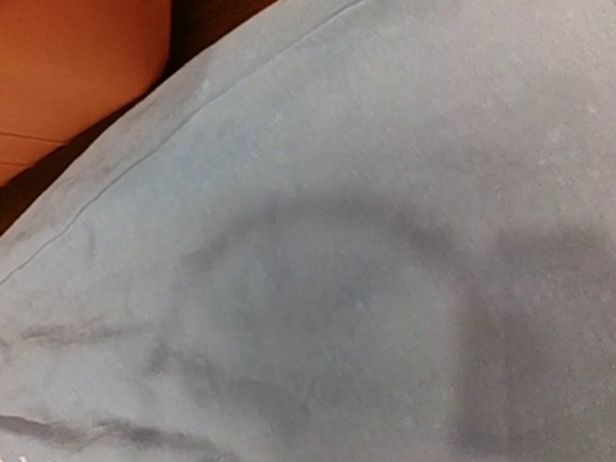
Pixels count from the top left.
camera depth of the surface at (60,259) (centimeters) = 17
camera depth of the surface at (305,135) (centimeters) = 13
the surface at (256,89) / the surface at (202,285) distance (centimeters) = 6
